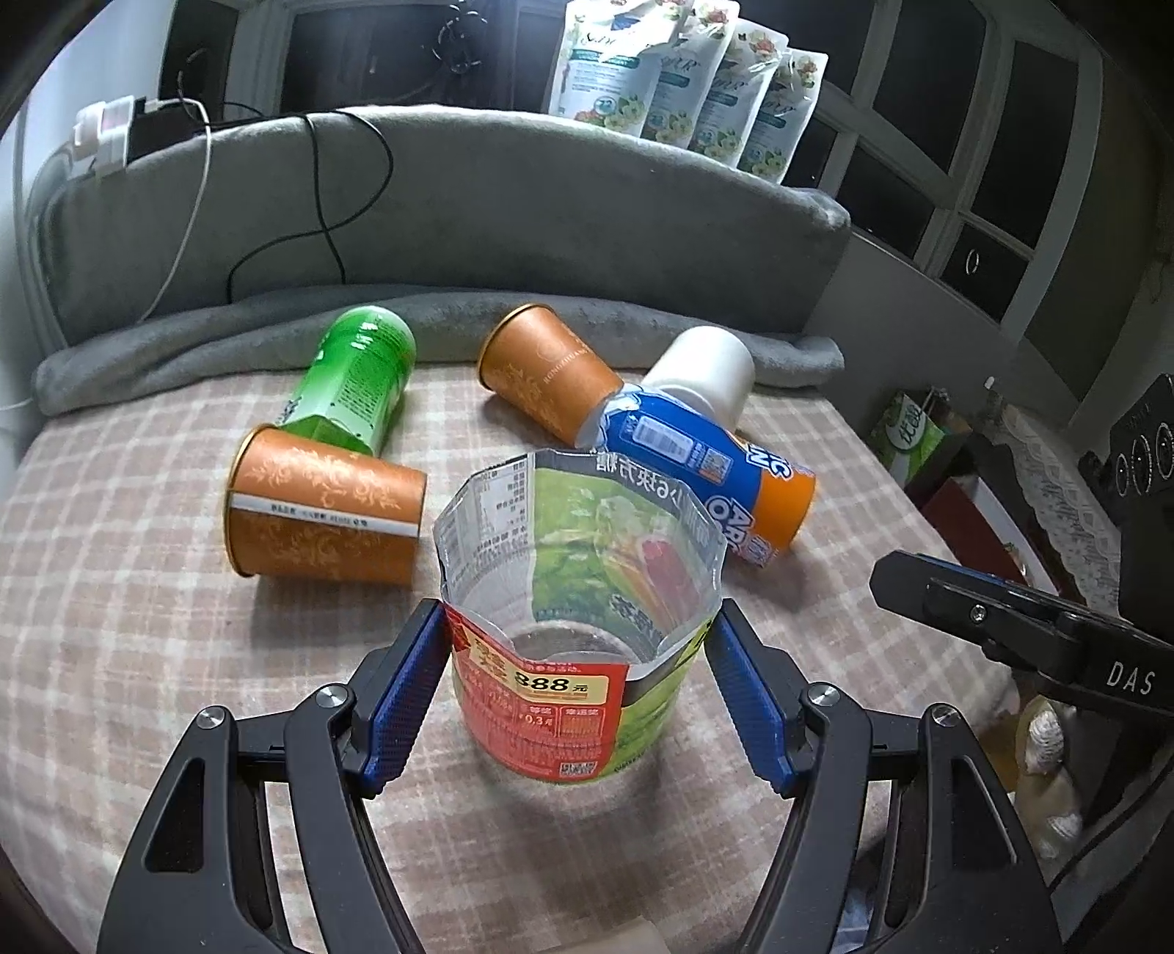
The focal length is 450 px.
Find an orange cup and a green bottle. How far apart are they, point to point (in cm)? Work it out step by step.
Orange cup: at (536, 362), depth ≈ 26.3 cm
Green bottle: at (344, 402), depth ≈ 19.8 cm
Offset across the image ≈ 9.5 cm
Depth offset = 26.3 - 19.8 = 6.5 cm
Straight-line distance = sqrt(offset across the image^2 + depth offset^2) = sqrt(9.5^2 + 6.5^2) = 11.5 cm
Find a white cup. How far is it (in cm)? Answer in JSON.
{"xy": [706, 369], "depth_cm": 27.1}
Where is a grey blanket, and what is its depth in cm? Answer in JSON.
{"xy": [266, 332], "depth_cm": 26.6}
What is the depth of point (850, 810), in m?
0.044
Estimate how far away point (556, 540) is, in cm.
13.4
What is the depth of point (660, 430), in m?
0.226
